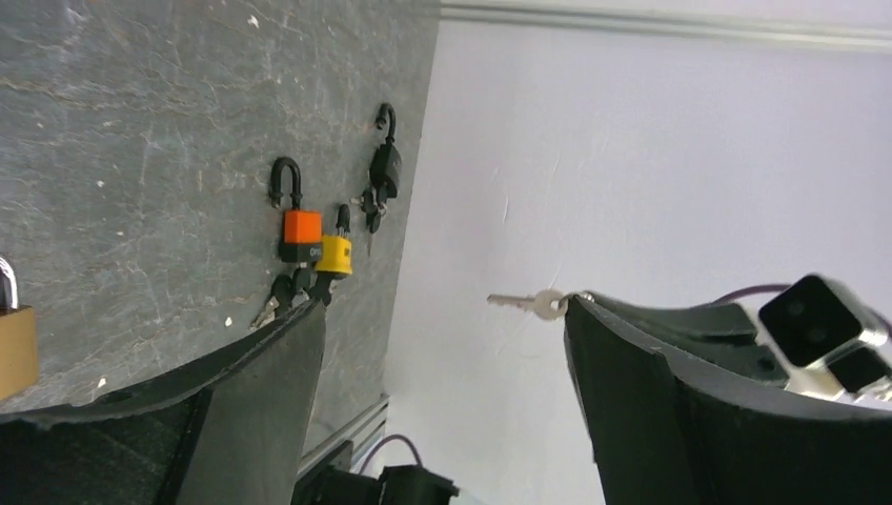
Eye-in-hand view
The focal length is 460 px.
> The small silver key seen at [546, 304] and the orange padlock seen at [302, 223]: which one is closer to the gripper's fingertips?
the small silver key
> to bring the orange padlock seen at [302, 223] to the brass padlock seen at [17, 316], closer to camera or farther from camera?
closer
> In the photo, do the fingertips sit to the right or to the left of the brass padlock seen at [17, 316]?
right
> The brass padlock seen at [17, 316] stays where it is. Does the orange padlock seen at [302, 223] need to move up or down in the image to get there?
down
